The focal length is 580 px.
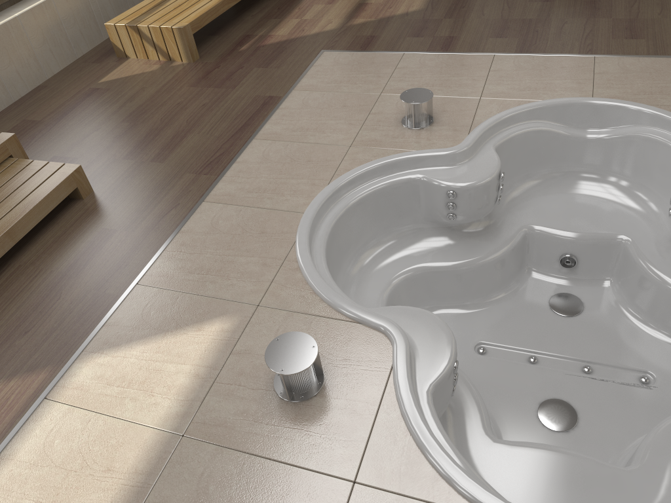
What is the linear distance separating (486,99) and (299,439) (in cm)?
193

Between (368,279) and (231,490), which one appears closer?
(231,490)

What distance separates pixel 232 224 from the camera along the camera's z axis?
230cm

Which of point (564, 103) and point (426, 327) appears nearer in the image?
point (426, 327)

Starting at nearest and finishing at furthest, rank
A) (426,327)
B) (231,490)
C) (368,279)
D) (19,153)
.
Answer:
1. (231,490)
2. (426,327)
3. (368,279)
4. (19,153)

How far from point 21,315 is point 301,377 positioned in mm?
1118

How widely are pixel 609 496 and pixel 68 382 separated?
1.67m

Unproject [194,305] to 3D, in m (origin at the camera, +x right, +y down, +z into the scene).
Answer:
(-0.48, 0.18, 1.98)

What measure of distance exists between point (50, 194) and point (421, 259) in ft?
5.22

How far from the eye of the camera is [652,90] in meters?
2.65

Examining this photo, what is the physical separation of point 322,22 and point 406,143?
166 cm

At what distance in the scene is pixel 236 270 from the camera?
209 cm

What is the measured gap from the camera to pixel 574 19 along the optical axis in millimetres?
3343

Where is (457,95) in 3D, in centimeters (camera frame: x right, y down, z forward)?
(60, -77, 285)

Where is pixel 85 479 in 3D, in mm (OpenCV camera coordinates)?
(-662, 605, 1539)

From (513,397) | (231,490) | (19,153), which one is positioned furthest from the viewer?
(19,153)

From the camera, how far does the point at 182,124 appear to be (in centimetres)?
299

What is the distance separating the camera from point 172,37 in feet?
11.6

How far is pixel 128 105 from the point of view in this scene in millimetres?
3246

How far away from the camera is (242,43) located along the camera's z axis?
147 inches

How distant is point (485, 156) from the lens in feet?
8.24

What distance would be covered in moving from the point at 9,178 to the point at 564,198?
2517 millimetres
